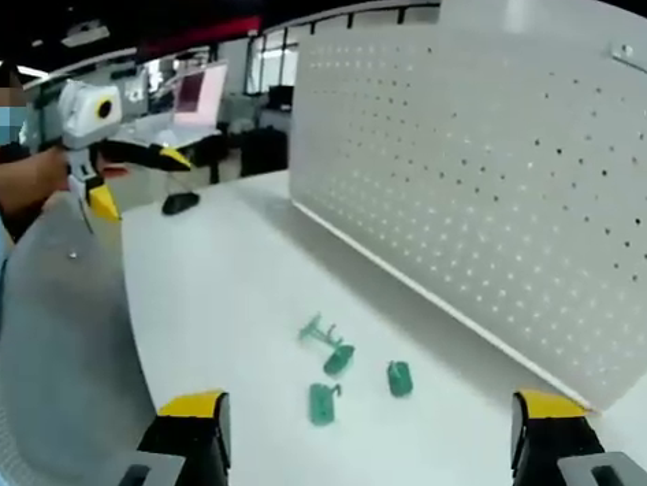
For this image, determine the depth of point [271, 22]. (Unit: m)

Looks like 4.292m.

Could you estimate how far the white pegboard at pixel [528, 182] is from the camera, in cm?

Somewhere near 23.9cm.

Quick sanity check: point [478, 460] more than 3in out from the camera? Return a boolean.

true

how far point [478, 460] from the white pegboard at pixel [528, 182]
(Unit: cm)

Just about 28.7cm.

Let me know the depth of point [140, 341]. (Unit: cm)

Roughly 30.3cm.

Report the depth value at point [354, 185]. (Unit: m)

0.468m.

